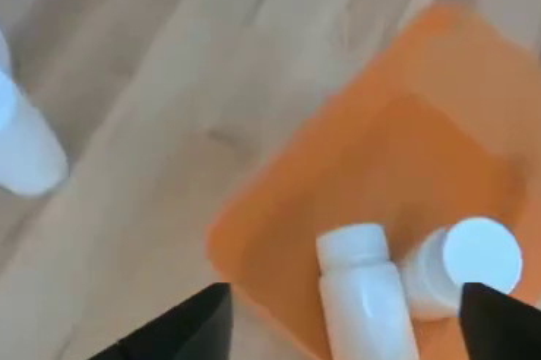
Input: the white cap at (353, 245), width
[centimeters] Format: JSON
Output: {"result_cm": 2.0}
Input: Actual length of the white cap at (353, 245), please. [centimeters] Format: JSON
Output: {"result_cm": 3.3}
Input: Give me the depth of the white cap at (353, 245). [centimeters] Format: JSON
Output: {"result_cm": 22.8}
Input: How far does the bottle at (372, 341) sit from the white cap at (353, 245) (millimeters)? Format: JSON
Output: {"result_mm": 46}
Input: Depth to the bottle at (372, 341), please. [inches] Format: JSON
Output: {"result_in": 8.5}
